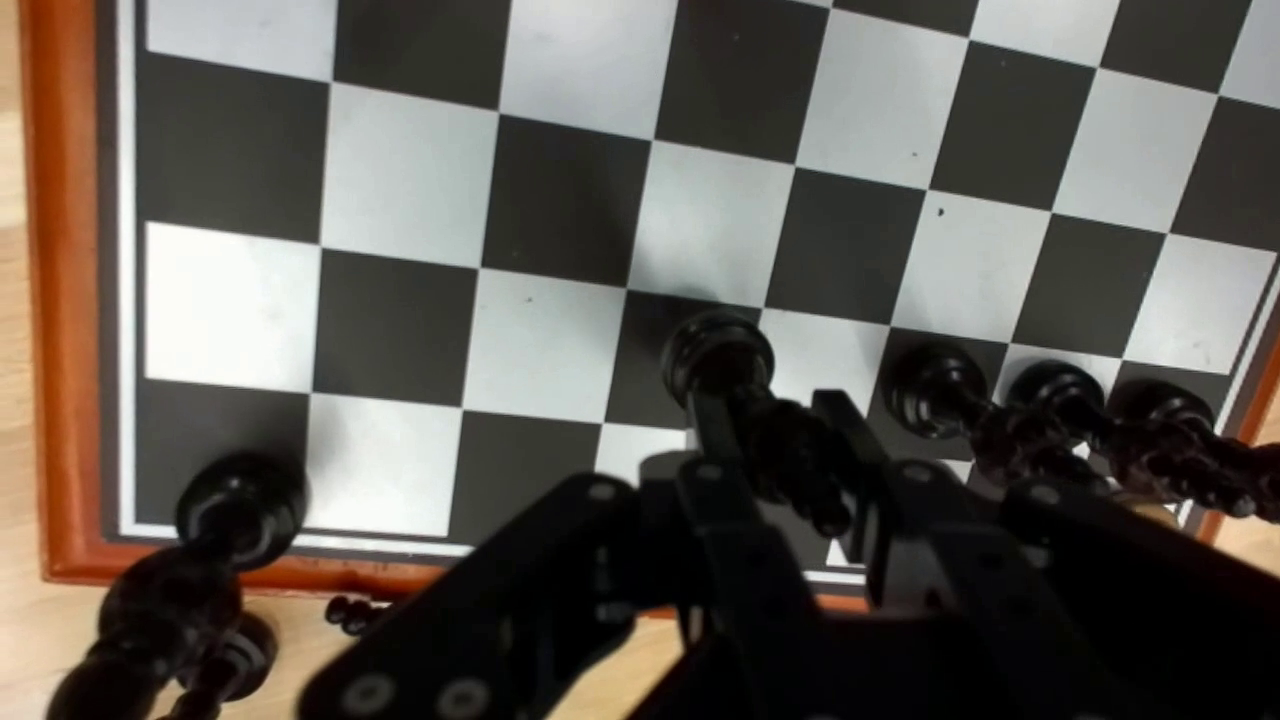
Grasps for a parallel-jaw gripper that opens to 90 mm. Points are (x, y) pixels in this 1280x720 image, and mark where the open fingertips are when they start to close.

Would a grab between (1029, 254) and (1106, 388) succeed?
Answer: No

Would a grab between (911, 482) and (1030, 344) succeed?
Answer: Yes

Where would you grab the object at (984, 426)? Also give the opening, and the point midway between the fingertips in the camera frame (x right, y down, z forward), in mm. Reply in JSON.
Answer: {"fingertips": [[916, 462], [1019, 361]], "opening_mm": 38, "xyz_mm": [87, 14, 197]}

